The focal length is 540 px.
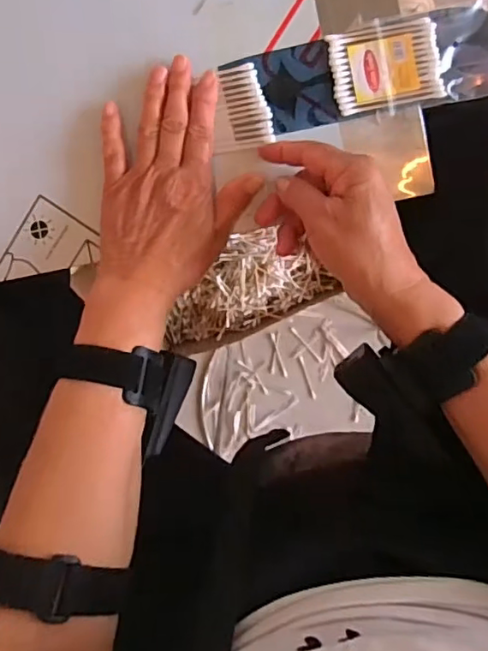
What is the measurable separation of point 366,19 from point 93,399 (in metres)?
0.31

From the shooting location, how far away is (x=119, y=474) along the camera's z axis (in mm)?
324

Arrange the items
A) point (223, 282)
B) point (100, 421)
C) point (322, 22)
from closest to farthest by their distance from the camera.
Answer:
point (100, 421) → point (322, 22) → point (223, 282)

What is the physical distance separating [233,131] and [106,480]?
242 mm

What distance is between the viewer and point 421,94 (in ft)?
1.19

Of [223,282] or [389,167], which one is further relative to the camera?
[223,282]

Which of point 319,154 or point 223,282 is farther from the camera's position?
point 223,282

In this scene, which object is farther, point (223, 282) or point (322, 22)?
point (223, 282)

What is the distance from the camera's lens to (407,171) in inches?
15.12

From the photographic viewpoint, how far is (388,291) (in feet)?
1.04

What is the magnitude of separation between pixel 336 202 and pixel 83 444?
0.20 m

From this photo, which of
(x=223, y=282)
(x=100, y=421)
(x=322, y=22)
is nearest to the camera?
(x=100, y=421)

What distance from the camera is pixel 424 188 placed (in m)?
0.39

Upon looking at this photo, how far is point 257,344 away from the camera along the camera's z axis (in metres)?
0.88

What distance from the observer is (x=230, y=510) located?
405 mm

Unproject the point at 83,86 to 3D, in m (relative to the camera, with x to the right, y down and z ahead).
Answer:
(-0.118, -0.175, 0.366)

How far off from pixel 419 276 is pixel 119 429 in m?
0.20

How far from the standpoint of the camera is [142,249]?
357 millimetres

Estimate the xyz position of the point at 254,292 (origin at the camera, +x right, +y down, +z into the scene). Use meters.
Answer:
(0.014, -0.051, 0.792)

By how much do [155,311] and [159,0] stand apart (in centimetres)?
22.3

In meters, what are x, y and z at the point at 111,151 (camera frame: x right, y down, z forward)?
(-0.095, -0.125, 0.367)

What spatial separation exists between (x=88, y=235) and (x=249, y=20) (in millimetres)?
198

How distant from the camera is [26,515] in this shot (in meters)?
0.30
